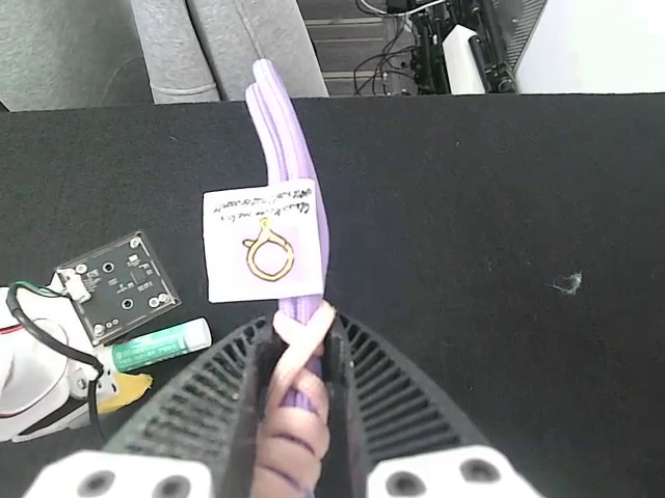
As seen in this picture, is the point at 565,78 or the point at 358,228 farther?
the point at 565,78

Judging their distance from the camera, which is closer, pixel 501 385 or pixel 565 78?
pixel 501 385

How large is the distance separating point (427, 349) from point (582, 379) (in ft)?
0.33

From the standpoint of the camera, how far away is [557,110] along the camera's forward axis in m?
0.39

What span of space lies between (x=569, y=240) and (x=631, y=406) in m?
0.12

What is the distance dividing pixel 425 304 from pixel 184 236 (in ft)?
0.62

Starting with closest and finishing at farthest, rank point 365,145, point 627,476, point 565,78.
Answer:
1. point 627,476
2. point 365,145
3. point 565,78

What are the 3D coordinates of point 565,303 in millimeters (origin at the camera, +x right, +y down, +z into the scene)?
(167, 43, 331)

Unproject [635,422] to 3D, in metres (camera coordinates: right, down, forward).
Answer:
(0.197, 0.115, 0.300)

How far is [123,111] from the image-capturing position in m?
0.41

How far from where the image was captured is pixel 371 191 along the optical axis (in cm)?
37.2

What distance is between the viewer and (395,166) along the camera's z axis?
380 mm

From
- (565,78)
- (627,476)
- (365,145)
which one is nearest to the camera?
(627,476)

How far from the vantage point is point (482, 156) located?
14.95 inches

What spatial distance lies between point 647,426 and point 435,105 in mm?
278

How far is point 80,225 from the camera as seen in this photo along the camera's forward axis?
0.37 metres

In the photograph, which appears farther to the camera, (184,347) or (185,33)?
(185,33)

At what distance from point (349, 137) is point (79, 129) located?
234 millimetres

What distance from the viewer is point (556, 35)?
0.60m

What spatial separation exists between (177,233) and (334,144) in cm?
14.5

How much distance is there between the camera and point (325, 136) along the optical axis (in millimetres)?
394

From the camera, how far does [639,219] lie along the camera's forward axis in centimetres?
35.2

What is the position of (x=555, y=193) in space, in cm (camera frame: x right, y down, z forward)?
(17.6, -3.7, 36.4)
